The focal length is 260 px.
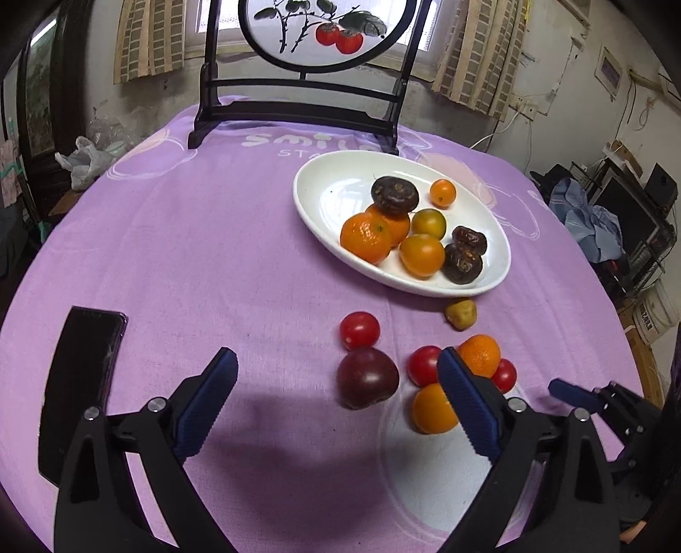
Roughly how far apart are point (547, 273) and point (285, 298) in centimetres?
36.4

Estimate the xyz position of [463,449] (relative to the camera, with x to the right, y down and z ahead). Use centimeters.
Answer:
(9.3, 12.3, 14.5)

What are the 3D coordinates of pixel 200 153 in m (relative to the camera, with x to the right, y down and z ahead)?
(-0.210, -0.195, 0.330)

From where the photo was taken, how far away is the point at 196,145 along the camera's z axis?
35.3cm

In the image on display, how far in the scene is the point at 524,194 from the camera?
1.471 feet

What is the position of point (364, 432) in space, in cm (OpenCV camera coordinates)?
(1.8, 9.8, 14.8)

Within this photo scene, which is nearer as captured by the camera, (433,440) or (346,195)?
(433,440)

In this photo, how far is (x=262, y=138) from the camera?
381 millimetres

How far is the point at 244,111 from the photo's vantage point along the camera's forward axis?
0.383 metres

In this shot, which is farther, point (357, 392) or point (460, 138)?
point (460, 138)

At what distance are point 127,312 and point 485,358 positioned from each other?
10.80 inches

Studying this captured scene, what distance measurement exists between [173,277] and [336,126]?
38.3 centimetres

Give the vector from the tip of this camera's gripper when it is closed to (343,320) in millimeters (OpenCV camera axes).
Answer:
(5, -7, 50)

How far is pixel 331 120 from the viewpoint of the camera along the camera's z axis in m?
0.408

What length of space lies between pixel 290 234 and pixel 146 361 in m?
0.173

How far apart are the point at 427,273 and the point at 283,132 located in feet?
1.184

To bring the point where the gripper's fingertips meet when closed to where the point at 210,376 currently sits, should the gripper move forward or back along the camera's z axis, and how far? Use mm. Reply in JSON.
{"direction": "back", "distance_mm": 44}

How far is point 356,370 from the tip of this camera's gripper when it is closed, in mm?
26

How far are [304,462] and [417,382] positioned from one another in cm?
9.2

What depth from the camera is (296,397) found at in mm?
156

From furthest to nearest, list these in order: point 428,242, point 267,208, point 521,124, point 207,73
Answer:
point 521,124, point 207,73, point 267,208, point 428,242

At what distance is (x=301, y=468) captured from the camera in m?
0.127

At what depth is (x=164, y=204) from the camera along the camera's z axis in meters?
0.242

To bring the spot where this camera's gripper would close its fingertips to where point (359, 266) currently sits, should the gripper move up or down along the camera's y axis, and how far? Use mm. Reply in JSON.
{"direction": "up", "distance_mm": 45}

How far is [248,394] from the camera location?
15.1 centimetres

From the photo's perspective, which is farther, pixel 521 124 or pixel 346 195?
pixel 521 124

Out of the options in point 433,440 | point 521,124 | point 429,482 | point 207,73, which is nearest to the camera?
point 429,482
